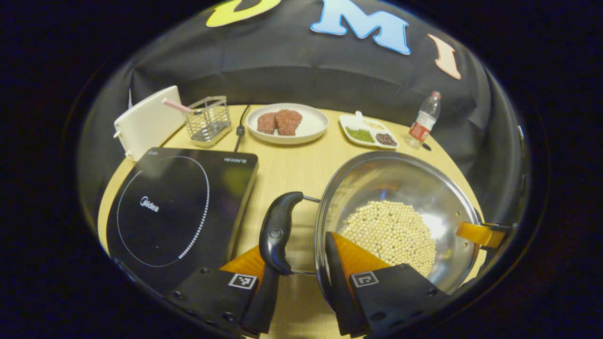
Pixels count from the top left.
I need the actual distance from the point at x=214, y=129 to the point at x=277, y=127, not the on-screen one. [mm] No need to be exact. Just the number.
152
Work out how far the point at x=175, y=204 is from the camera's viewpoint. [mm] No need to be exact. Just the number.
131
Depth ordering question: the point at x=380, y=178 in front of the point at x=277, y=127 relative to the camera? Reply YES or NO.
YES
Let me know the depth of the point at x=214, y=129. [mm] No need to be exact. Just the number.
297
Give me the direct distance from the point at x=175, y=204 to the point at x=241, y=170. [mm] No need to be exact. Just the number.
103
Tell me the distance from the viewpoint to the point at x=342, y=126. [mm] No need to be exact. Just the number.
360
